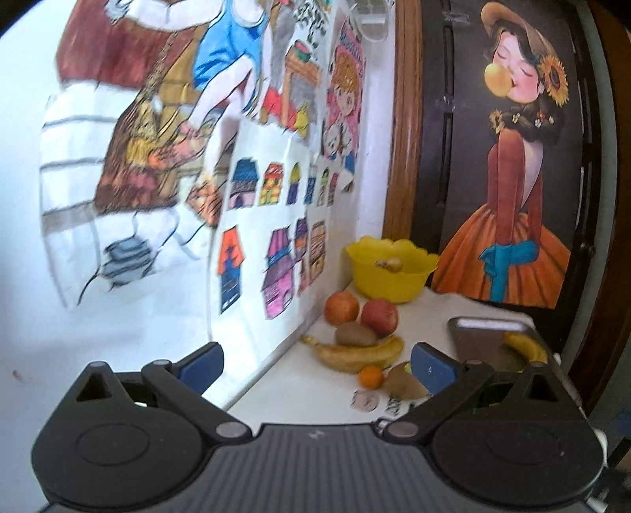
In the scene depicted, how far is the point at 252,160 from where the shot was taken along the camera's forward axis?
26.8cm

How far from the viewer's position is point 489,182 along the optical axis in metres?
0.862

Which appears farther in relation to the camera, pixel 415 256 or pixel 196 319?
pixel 415 256

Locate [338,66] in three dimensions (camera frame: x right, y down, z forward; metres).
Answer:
(0.040, -0.381, 0.436)

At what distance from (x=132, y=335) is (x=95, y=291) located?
0.047 metres

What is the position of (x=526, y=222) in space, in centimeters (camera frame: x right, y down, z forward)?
(77.5, -19.5, 87.0)

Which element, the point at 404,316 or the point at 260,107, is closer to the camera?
the point at 260,107

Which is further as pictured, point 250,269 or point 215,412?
point 250,269

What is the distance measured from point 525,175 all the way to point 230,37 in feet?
3.491

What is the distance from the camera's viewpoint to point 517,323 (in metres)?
0.537

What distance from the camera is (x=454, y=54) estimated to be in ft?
2.445

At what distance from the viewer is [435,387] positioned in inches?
4.21

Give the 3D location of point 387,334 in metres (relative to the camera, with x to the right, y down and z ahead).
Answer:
(0.122, 0.103, 0.488)

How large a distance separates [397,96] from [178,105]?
685 mm

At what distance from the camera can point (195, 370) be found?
0.105 metres

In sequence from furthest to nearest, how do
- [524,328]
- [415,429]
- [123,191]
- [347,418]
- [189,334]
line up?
[524,328]
[347,418]
[189,334]
[123,191]
[415,429]

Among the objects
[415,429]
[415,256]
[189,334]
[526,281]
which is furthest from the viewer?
[526,281]

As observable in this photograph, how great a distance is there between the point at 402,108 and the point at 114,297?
0.773 meters

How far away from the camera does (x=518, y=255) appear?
91.0 centimetres

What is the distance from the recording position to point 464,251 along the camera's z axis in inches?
37.37

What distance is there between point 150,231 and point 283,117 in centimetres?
21.6

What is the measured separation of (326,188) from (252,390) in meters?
0.344

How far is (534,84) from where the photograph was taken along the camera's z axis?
70.4 centimetres
